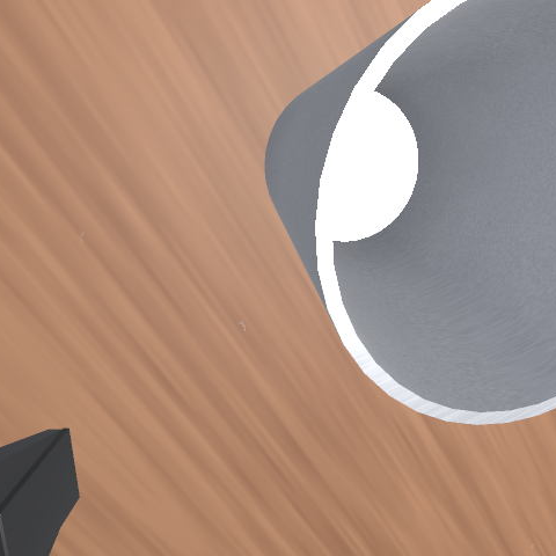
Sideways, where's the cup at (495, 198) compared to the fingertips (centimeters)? For the cup at (495, 198): 5.6 cm right.
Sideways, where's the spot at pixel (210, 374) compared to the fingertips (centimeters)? For the spot at pixel (210, 374): 4.4 cm left.
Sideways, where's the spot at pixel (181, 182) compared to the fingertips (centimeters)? For the spot at pixel (181, 182): 5.0 cm left.
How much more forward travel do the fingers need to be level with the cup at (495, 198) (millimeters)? 89 mm more.
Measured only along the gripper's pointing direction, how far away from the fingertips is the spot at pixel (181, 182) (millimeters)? Approximately 108 mm.
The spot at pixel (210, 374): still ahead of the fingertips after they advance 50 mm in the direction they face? yep
